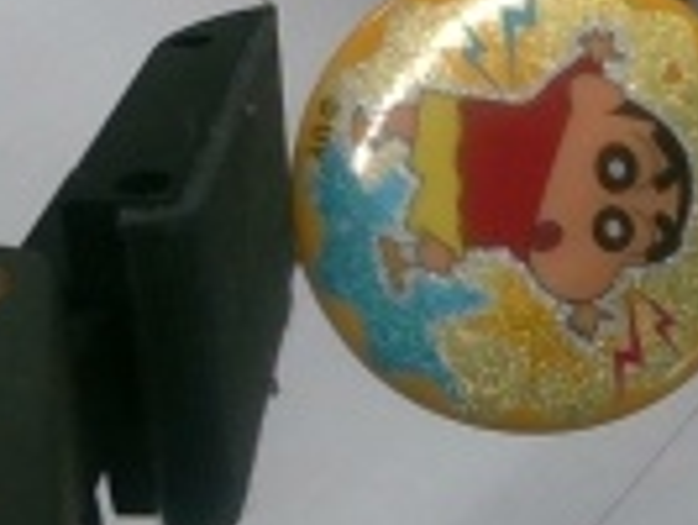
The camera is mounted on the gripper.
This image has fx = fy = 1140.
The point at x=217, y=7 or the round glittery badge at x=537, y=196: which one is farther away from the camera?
The point at x=217, y=7.
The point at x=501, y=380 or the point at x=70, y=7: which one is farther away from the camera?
The point at x=70, y=7.
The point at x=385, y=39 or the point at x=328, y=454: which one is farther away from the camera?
The point at x=328, y=454.
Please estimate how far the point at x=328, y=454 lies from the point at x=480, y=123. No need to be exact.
13 cm.
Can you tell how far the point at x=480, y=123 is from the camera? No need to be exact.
9 cm.
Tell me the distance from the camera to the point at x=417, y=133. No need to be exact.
9 cm.
